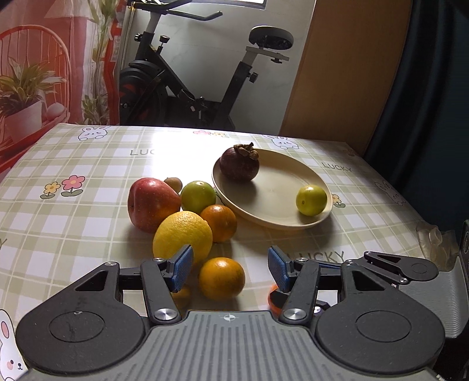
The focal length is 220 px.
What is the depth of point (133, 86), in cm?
105.5
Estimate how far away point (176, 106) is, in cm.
110.5
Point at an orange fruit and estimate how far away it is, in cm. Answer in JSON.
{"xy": [220, 217], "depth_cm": 23.6}
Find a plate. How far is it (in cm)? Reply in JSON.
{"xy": [264, 200], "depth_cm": 32.7}
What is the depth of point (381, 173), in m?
0.602
